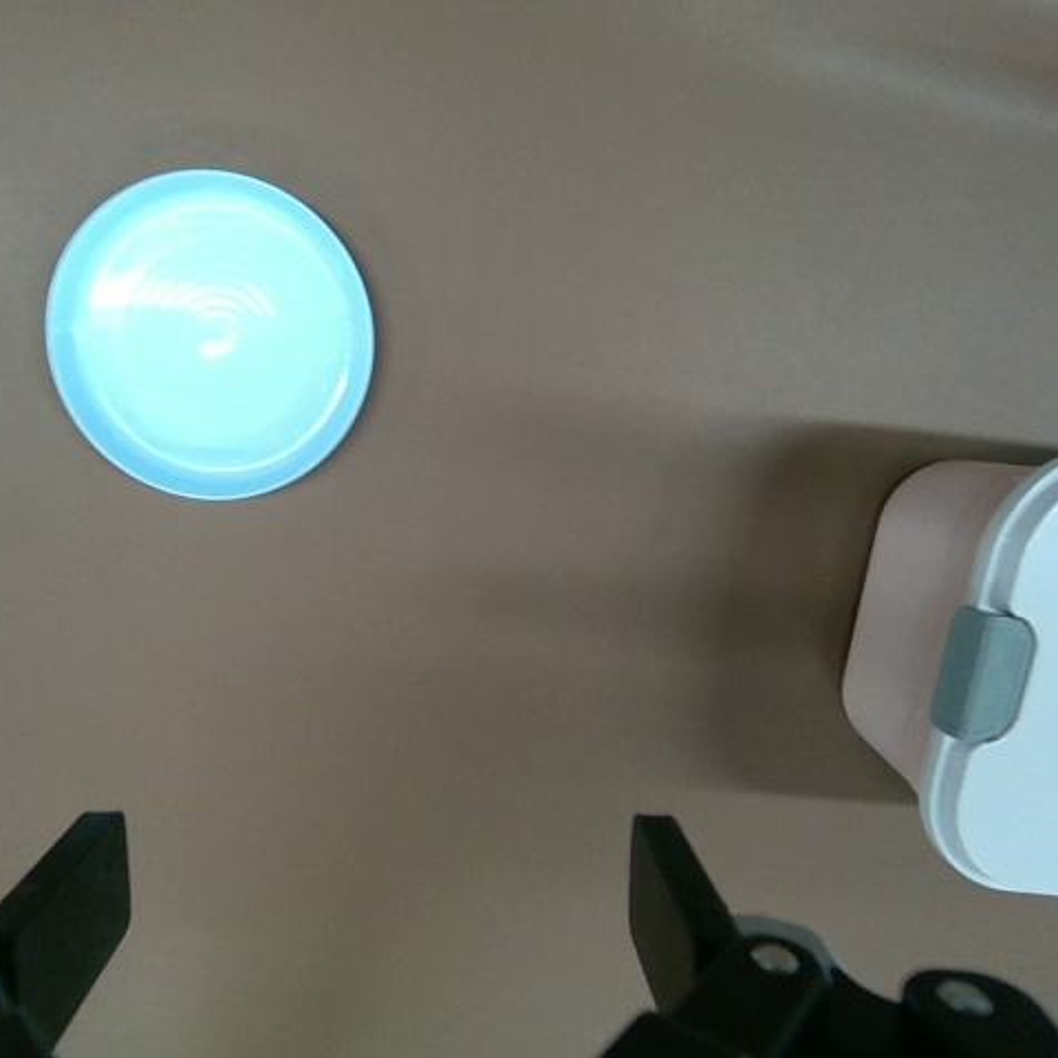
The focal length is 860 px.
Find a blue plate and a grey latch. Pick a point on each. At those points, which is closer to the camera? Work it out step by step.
Blue plate: pixel (210, 336), depth ≈ 50.3 cm
Grey latch: pixel (988, 675), depth ≈ 41.0 cm
Depths: 41.0 < 50.3
Closer: grey latch
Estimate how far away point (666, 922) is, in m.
0.128
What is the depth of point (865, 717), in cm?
53.9
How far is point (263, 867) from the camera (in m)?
0.581
